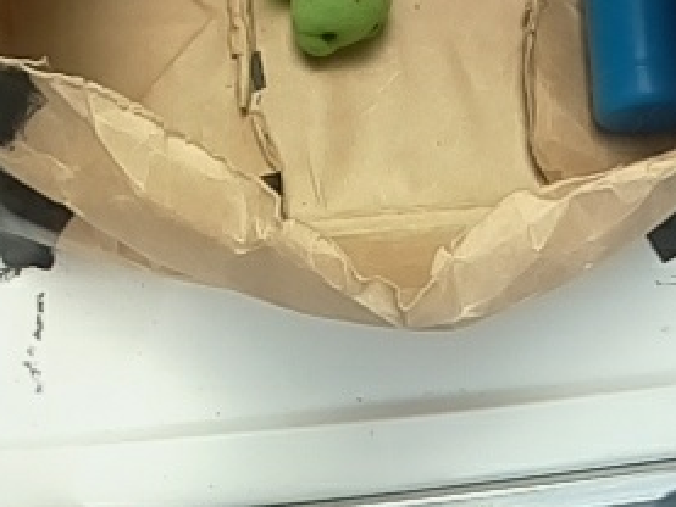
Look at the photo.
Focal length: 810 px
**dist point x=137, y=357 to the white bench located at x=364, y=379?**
82 mm

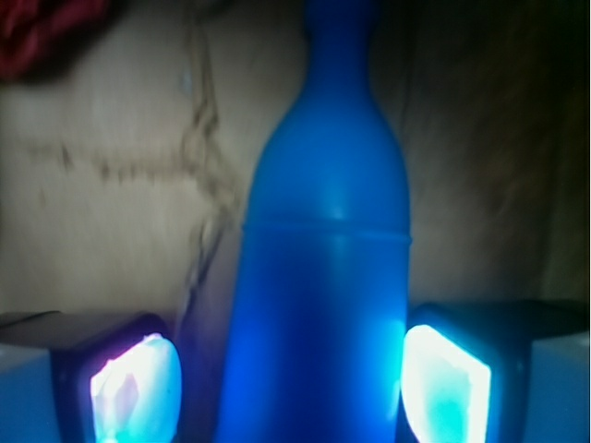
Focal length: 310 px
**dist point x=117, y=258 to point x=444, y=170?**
89 mm

